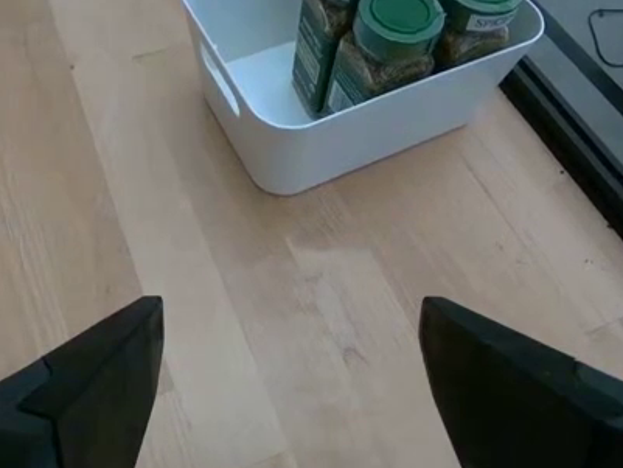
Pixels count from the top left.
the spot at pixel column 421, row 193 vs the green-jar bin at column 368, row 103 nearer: The green-jar bin at column 368, row 103.
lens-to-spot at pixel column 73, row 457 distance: 61mm.
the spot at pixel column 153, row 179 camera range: 327mm.
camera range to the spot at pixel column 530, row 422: 75mm.
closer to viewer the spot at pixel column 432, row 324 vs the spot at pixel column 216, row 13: The spot at pixel column 432, row 324.
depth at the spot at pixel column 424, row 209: 345mm.
